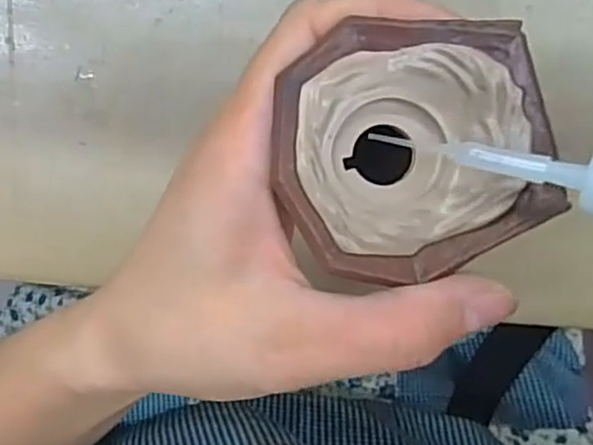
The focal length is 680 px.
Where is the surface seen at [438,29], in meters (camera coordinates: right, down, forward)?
(0.032, -0.046, 0.172)

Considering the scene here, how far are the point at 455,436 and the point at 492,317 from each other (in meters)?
0.189

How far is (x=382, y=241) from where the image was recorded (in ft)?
0.576

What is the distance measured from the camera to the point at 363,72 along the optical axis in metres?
0.174

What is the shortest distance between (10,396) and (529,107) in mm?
184

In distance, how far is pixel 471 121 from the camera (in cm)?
17.5

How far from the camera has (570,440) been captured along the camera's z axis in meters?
0.397

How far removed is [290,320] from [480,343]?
257mm

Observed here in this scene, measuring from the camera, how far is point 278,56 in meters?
0.174

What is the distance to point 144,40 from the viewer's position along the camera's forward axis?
0.268 metres

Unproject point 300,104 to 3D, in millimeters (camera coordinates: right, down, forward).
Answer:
(0, -29, 171)

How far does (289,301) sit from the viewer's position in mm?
172

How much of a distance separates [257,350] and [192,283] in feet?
0.078

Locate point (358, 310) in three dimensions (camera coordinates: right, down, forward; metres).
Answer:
(0.013, 0.021, 0.172)

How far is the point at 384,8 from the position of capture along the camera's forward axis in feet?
0.583

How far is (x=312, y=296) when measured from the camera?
174mm
